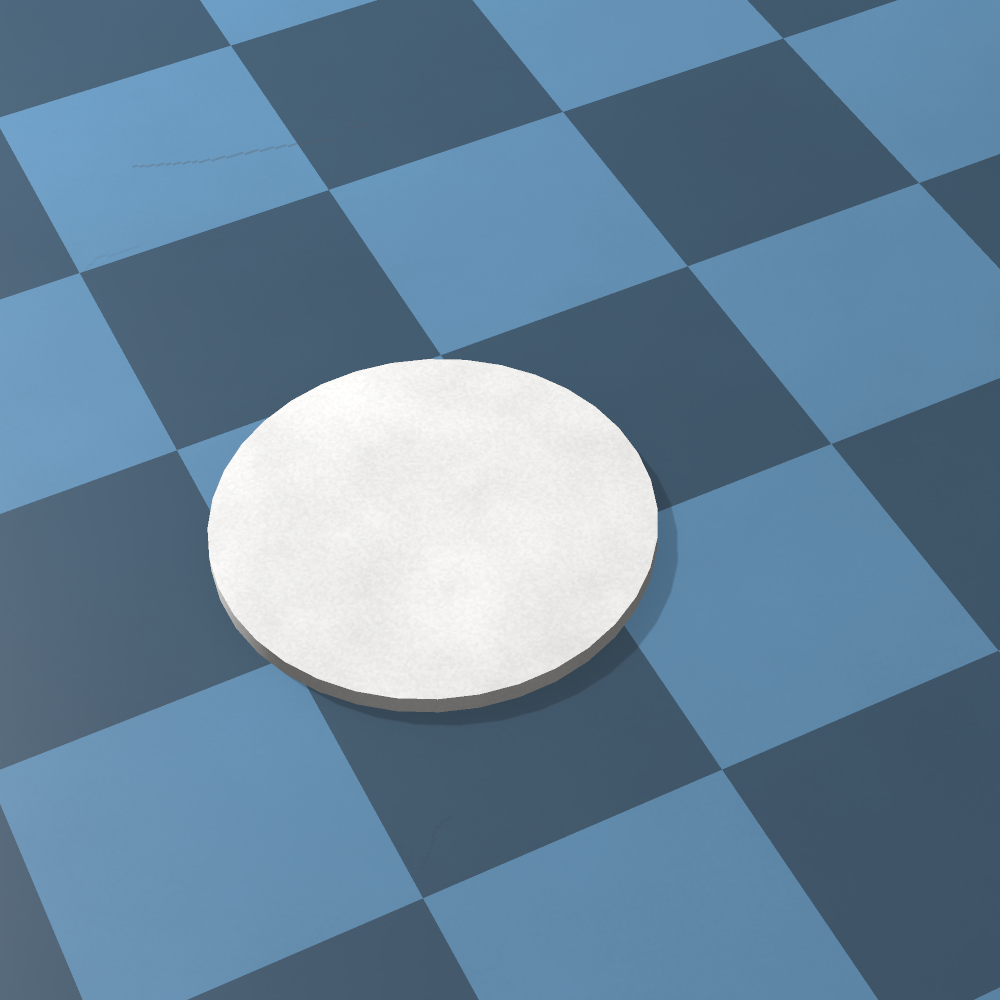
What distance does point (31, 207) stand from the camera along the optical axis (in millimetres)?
526

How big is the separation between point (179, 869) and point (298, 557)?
0.229ft

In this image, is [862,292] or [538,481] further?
[862,292]

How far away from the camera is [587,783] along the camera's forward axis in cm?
42.0

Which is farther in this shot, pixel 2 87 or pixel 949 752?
pixel 2 87

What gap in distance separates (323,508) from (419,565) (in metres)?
0.024

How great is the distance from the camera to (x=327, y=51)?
561 millimetres

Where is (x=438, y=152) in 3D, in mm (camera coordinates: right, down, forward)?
(-14, -79, 536)

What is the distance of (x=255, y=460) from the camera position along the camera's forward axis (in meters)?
0.468

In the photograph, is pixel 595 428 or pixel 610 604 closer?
pixel 610 604

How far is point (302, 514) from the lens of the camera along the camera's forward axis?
458 millimetres

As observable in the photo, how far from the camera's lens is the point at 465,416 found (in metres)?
0.475

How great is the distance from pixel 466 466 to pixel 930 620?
3.76 inches

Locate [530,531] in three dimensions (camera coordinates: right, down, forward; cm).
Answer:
(0.6, 0.6, 45.4)

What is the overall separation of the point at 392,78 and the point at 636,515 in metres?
0.151

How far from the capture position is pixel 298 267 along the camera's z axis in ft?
1.677

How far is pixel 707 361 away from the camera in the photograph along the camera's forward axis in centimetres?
48.9
